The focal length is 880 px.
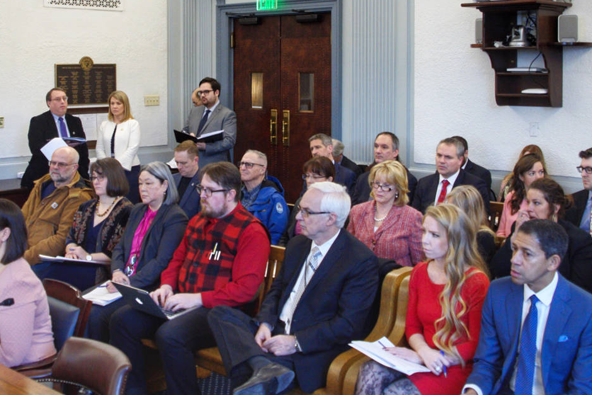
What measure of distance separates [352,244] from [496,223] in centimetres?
234

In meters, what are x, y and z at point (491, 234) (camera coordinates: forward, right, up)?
(5.00, 1.12, -0.21)

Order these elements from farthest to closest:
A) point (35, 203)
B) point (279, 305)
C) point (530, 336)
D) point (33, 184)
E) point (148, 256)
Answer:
point (33, 184) > point (35, 203) > point (148, 256) > point (279, 305) > point (530, 336)

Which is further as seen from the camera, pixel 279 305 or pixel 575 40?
pixel 575 40

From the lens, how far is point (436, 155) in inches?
261

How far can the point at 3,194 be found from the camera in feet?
25.4

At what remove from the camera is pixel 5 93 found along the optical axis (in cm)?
825

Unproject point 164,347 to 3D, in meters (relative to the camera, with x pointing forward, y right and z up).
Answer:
(4.23, -0.62, -0.71)

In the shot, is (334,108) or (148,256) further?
(334,108)

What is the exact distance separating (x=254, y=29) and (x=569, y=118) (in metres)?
3.69

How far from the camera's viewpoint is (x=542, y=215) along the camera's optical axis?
4629mm

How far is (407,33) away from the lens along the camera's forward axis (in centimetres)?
745

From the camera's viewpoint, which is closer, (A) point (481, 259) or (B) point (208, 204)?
(A) point (481, 259)

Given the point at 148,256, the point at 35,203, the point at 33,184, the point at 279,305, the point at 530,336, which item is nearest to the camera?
the point at 530,336

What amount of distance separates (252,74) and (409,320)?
18.5ft

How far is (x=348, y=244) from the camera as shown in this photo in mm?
4035

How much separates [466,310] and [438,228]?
1.14 feet

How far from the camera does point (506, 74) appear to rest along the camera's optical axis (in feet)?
21.6

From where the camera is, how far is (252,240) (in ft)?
14.6

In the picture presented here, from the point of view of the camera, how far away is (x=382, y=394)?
347 cm

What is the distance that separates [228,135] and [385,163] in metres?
3.18

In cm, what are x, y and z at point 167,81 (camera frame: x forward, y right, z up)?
(930, -135, 122)

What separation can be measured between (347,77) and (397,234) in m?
3.38
